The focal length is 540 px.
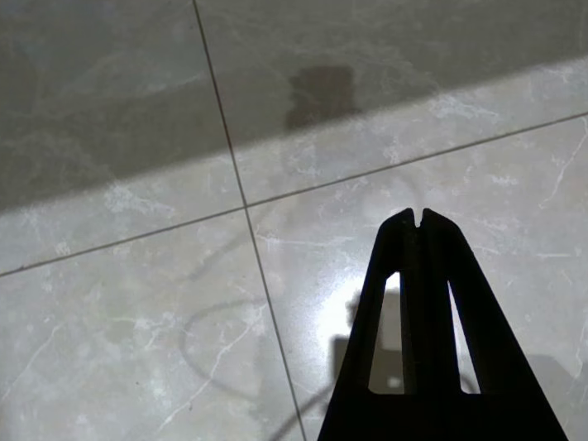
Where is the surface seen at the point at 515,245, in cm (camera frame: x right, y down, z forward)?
(27.1, 3.0, 63.5)

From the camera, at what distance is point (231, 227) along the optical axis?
691 millimetres

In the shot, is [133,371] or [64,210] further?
[64,210]

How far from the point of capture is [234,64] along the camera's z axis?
73.8 centimetres

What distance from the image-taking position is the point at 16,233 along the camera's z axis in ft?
2.390

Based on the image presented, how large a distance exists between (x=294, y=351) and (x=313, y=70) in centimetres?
35.9

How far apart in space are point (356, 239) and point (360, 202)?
4.7cm

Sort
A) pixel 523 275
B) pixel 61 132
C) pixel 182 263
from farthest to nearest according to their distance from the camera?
pixel 61 132, pixel 182 263, pixel 523 275

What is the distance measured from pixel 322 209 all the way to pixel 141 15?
14.17 inches

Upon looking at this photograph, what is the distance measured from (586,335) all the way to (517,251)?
130 millimetres

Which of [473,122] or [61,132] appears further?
[61,132]

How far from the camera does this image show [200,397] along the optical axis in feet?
2.137

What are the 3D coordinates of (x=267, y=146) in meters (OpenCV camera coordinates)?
(-0.032, -0.092, 0.707)

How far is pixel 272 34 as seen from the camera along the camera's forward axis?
74.0 centimetres

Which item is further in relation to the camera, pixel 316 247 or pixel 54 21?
pixel 54 21

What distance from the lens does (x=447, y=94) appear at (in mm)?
688

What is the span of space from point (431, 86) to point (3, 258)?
57.8 centimetres

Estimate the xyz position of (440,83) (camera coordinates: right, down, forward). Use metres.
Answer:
(0.189, -0.177, 0.693)

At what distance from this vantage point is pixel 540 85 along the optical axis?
26.50 inches

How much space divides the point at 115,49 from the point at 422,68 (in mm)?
403

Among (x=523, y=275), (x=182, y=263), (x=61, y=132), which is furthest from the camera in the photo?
(x=61, y=132)

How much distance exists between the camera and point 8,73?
77.8 cm

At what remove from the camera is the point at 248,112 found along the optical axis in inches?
28.39
